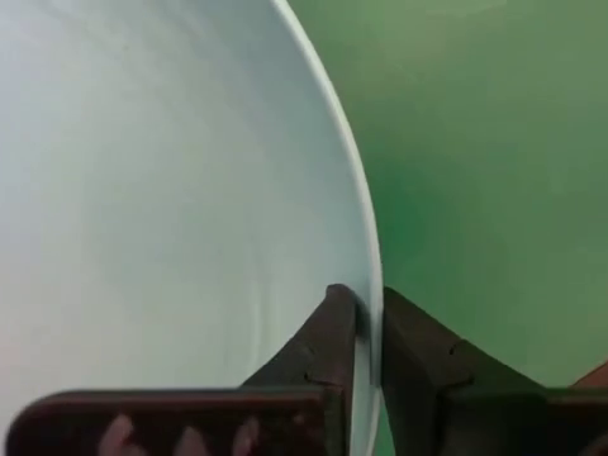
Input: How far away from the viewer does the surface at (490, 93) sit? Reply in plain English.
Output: Along the camera's viewing axis, the surface at (490, 93) is 146 mm out.
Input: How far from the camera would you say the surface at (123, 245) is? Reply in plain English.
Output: The z-distance from the camera to the surface at (123, 245) is 148 mm.
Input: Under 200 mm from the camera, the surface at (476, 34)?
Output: yep
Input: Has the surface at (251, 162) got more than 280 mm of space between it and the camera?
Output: nope
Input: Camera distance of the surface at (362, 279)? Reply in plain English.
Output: The image puts the surface at (362, 279) at a depth of 107 mm.
